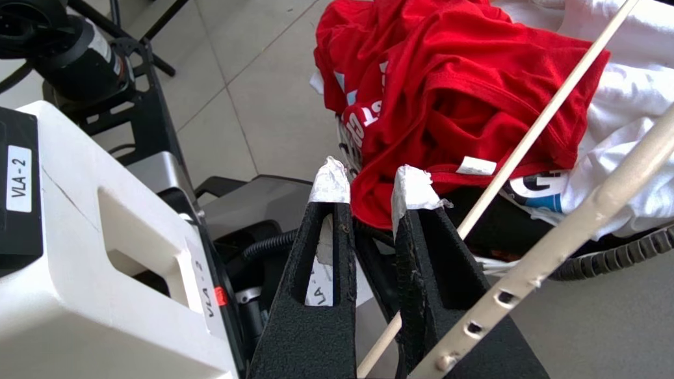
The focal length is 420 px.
From the lens, pixel [253, 69] is about 42.9 in away.
Seen from the camera, pixel [39, 155] lies at a depth of 9.2 in.
Pixel [299, 84] sits 38.9 in from the camera.
